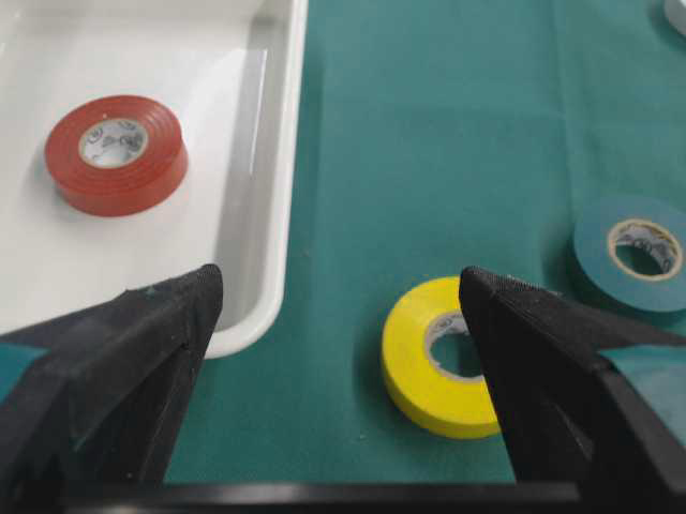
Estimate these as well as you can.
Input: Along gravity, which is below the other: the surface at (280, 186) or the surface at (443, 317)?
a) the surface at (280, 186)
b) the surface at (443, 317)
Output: b
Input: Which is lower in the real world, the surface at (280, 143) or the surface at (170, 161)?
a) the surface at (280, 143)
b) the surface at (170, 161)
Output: b
